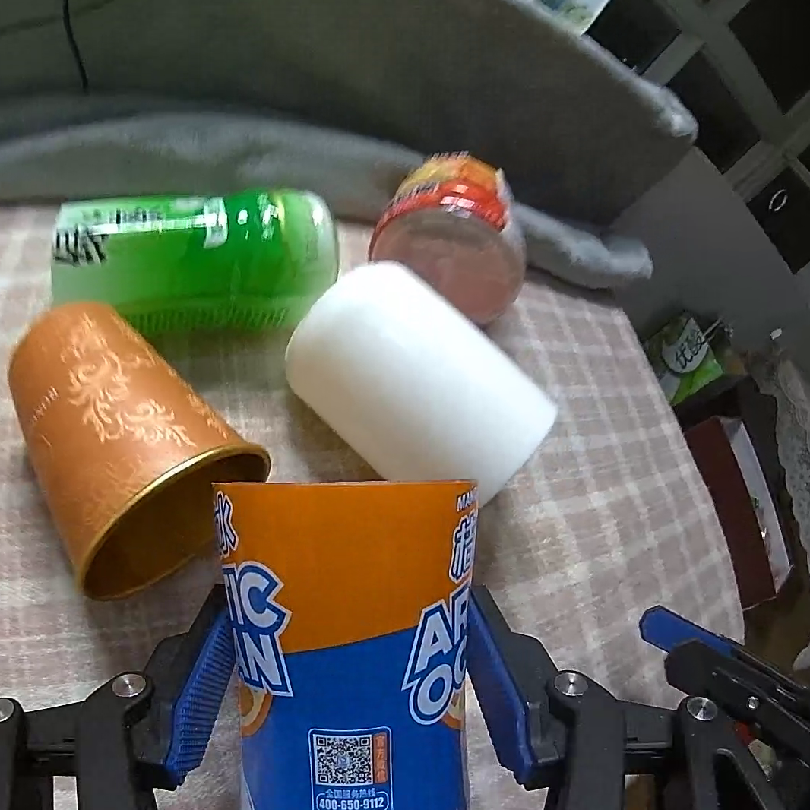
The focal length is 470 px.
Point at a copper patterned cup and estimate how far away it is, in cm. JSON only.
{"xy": [129, 450], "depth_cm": 10.9}
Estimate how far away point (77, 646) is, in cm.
13.6
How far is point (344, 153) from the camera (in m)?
0.242
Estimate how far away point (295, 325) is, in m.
0.195
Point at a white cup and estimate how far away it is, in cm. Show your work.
Pixel: (382, 357)
Edge pixels: (319, 297), (510, 477)
Size in the image = √((510 - 319)² + (477 - 297)²) = 262 px
Real size ≈ 9.3 cm
Distance = focal length × real size / size in the image = 470 × 9.3 / 262 = 16.7 cm
